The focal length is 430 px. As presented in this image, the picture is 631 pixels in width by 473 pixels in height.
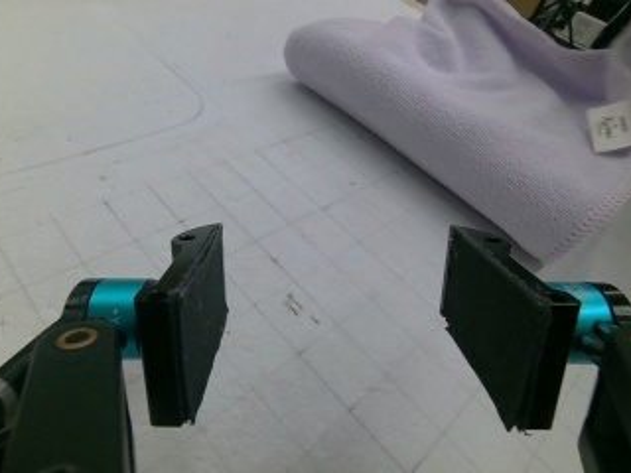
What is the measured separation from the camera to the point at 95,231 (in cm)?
15.5

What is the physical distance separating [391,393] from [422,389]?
1.2cm

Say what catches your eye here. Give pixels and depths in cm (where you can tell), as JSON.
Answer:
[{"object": "cloth", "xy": [486, 109], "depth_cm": 22.3}, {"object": "small white label", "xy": [616, 125]}]

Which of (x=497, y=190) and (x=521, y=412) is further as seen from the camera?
(x=497, y=190)

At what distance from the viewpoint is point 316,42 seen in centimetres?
24.9

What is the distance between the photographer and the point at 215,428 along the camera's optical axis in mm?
120

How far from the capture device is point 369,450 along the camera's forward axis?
128mm

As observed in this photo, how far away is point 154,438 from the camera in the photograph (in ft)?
0.373

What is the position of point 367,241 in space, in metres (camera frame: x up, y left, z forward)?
(-0.002, -0.023, 0.190)

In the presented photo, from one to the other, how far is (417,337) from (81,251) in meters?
0.126

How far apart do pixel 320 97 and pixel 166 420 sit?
23.3 centimetres

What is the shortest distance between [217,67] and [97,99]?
0.266 feet

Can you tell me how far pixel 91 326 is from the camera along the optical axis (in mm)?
67

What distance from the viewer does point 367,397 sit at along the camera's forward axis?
139 mm

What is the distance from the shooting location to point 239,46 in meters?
0.293

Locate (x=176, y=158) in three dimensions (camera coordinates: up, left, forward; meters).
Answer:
(0.036, 0.065, 0.195)

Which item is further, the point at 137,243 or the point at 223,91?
the point at 223,91

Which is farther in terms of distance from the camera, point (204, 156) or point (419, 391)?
point (204, 156)
